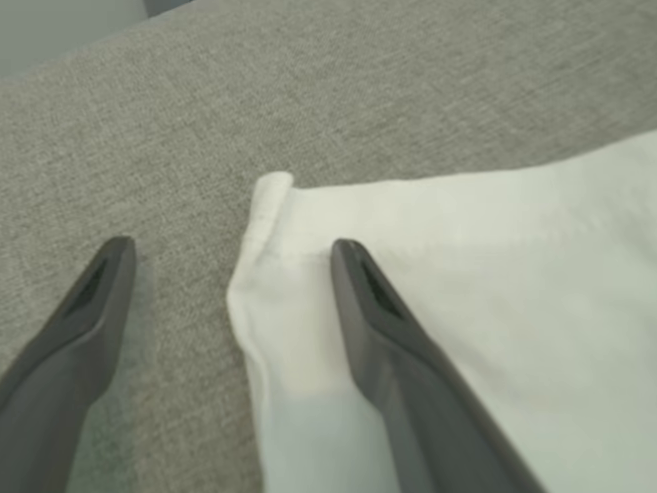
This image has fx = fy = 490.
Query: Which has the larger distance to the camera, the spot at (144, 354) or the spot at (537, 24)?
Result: The spot at (537, 24)
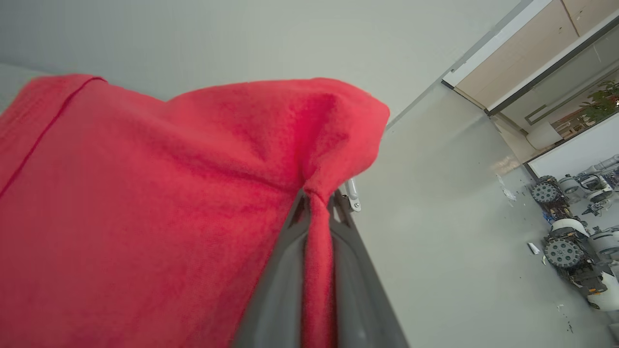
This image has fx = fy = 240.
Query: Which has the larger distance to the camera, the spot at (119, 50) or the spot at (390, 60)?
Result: The spot at (390, 60)
